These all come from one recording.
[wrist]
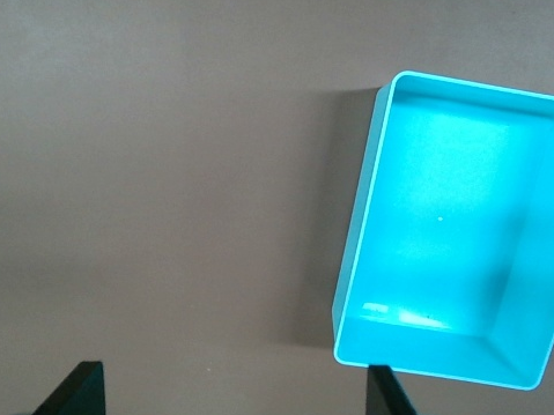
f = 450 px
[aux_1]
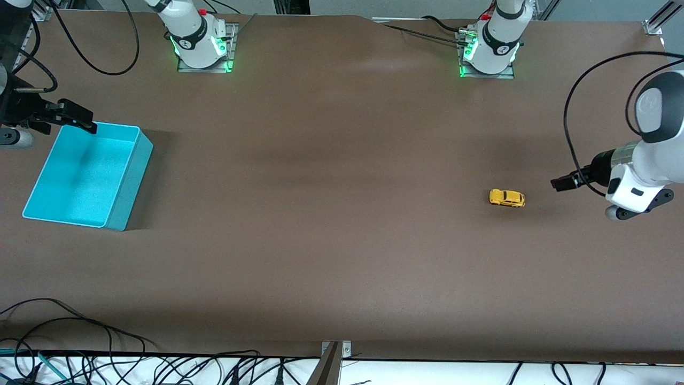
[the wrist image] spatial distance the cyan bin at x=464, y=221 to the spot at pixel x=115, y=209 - 43.9cm
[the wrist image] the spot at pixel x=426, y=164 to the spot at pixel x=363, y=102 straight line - 10.8cm
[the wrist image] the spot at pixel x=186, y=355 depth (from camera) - 60.6cm
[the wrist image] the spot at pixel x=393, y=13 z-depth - 50.9cm
